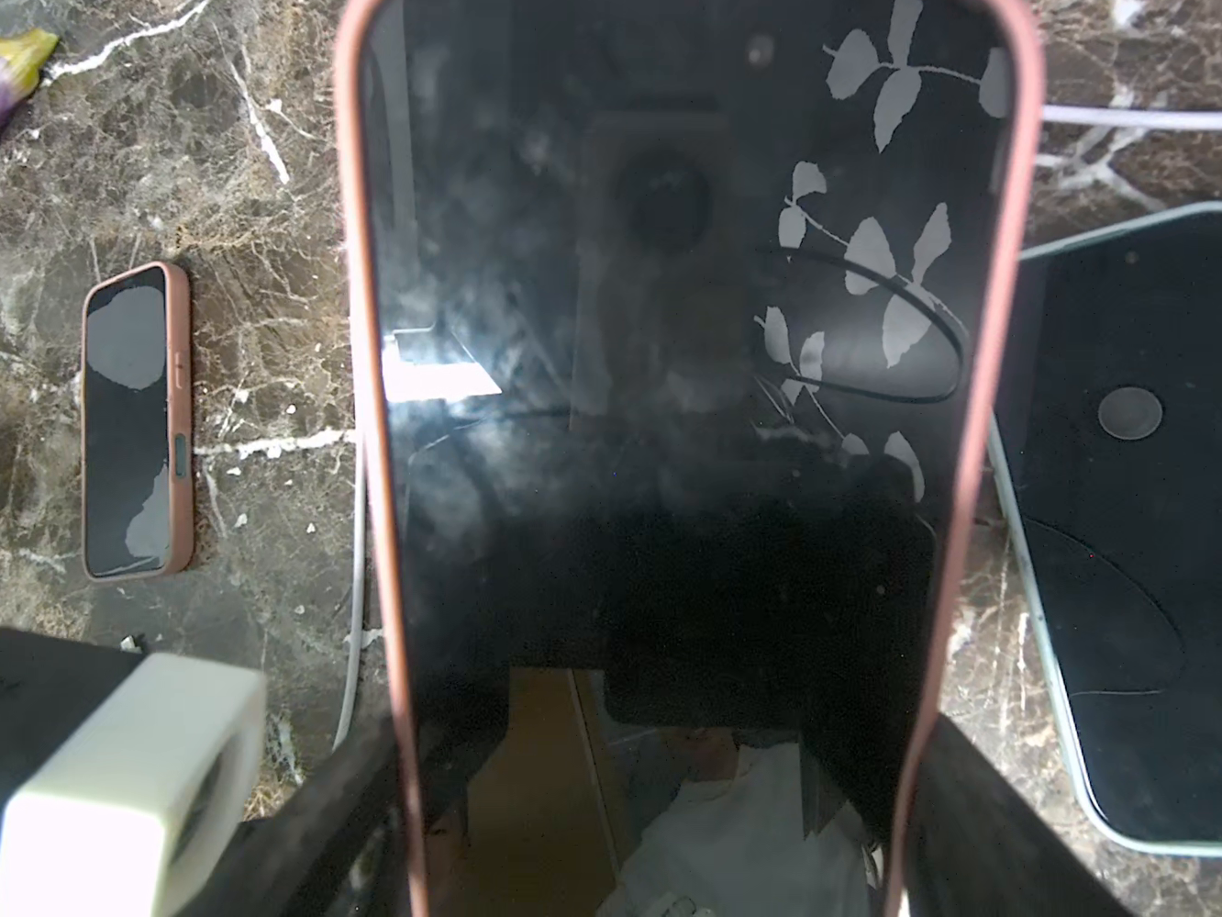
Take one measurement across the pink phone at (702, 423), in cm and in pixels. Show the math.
Physical span ≈ 8.0 cm
Opposite edges: (360, 426), (987, 422)
Span in the image = √((987 − 360)² + (426 − 422)²) = 627 px
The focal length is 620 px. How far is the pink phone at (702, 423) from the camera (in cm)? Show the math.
Depth = focal length × physical span / span in the image = 620 × 8.0 / 627 = 7.9 cm
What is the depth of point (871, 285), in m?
0.07
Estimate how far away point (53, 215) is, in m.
0.38
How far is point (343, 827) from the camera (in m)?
0.07
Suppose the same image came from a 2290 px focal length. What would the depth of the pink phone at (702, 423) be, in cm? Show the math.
Depth = focal length × physical span / span in the image = 2290 × 8.0 / 627 = 29.2 cm
